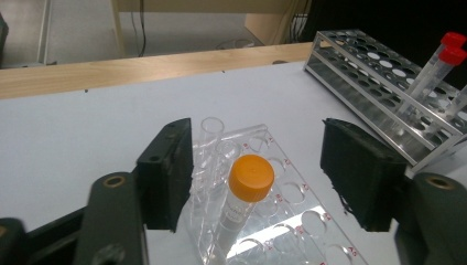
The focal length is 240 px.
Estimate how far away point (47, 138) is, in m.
0.244
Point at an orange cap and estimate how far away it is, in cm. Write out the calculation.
Location: (251, 172)
Edge pixels: (244, 200), (258, 156)
Span in pixels = √((258 − 244)² + (200 − 156)²) = 46 px
Actual span ≈ 2.2 cm
Depth = focal length × actual span ÷ span in pixels = 240 × 2.2 ÷ 46 = 11.5 cm
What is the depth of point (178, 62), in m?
0.425
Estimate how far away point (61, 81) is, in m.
0.338
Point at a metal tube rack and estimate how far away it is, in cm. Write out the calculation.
Location: (344, 70)
Edge pixels: (362, 119), (413, 64)
Span in pixels = √((413 − 362)² + (119 − 64)²) = 75 px
Actual span ≈ 11.3 cm
Depth = focal length × actual span ÷ span in pixels = 240 × 11.3 ÷ 75 = 36.2 cm
